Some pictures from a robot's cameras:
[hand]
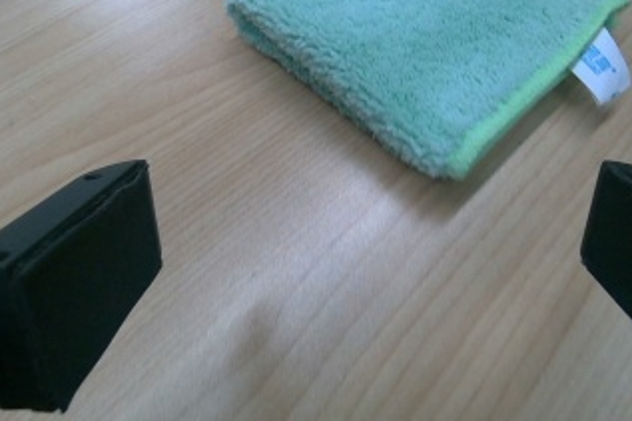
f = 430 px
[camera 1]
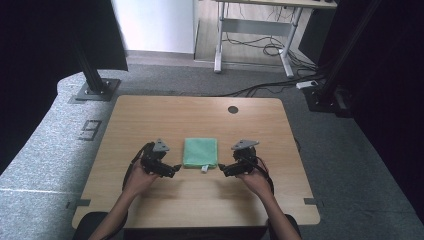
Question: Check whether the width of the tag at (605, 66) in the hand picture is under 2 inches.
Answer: Yes.

